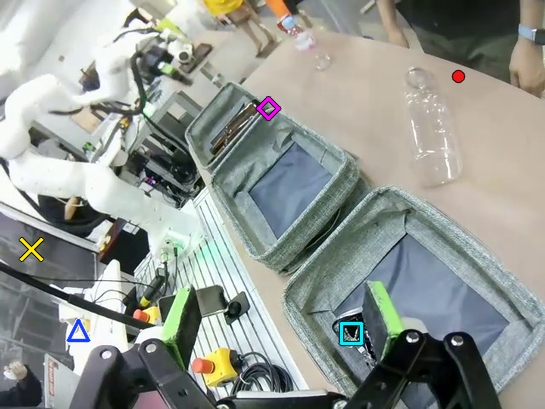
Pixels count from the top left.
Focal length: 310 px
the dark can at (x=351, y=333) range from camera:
14.2 in.
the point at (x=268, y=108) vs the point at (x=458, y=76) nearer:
The point at (x=458, y=76).
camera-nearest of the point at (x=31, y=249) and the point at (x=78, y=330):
The point at (x=78, y=330).
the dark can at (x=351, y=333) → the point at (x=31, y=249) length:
137.8 in.
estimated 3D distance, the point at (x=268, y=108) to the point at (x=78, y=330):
47.4 in.
